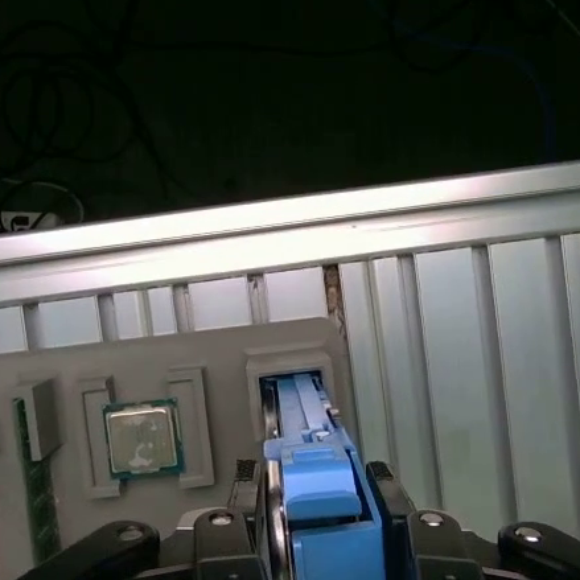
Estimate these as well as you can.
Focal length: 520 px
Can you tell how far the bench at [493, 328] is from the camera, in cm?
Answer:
Maybe 27.9 cm.
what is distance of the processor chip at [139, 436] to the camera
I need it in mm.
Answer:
The depth is 254 mm.
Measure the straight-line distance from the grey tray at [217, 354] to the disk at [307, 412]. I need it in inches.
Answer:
Best guess: 3.7 in.
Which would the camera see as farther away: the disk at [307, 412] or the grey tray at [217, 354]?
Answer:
the grey tray
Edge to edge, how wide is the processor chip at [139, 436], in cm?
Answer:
I'd say 3.5 cm.
